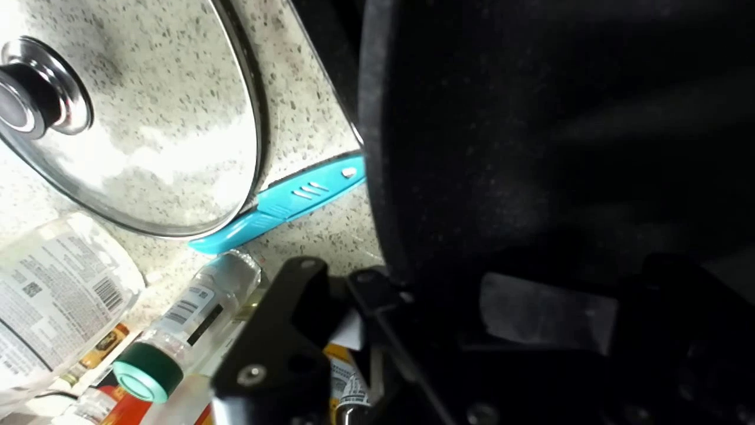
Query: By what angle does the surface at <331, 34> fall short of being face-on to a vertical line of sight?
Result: 2 degrees
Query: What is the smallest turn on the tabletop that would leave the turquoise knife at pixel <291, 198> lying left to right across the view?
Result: 36 degrees
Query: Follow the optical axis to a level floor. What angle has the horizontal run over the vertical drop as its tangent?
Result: 40 degrees
